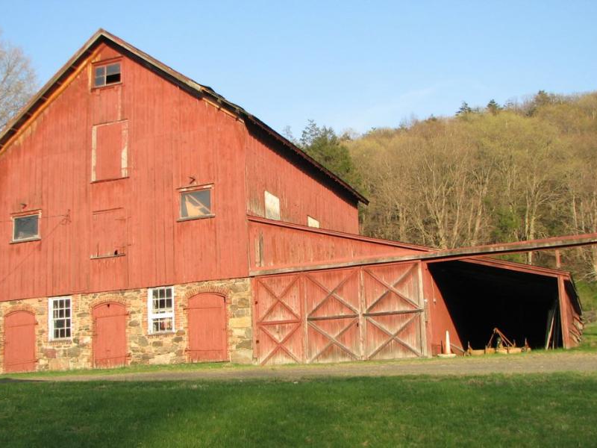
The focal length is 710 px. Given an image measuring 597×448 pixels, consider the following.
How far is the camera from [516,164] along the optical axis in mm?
52603

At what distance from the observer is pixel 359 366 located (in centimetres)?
1889

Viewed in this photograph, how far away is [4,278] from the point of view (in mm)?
26431

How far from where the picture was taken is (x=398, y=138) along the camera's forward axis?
198 feet

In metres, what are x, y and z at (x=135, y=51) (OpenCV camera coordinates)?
(-5.84, -6.19, 25.39)

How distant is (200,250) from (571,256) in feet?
120

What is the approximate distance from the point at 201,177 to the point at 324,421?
49.9 ft

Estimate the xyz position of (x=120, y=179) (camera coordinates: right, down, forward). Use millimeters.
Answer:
(-6384, -1593, 25413)

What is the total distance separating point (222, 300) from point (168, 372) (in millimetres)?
4076

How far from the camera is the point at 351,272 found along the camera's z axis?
2212cm

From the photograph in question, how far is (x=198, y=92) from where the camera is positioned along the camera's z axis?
24.7 m

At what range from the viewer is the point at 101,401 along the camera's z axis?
12.6m

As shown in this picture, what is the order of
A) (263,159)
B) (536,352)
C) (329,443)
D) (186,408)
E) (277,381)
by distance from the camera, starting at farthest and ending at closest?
(263,159), (536,352), (277,381), (186,408), (329,443)

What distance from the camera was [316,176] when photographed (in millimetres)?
30381

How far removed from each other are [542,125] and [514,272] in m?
36.0

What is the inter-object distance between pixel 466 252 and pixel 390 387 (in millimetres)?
8770

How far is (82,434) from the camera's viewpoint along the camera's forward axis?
10.4 meters

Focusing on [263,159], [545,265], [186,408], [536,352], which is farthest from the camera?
[545,265]

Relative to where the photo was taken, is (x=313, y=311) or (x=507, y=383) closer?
(x=507, y=383)

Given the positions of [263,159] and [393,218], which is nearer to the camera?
[263,159]

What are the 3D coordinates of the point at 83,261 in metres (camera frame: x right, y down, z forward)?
(-7.74, 1.35, 25.45)

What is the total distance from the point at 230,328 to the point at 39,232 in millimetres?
8605

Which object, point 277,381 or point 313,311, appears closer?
point 277,381
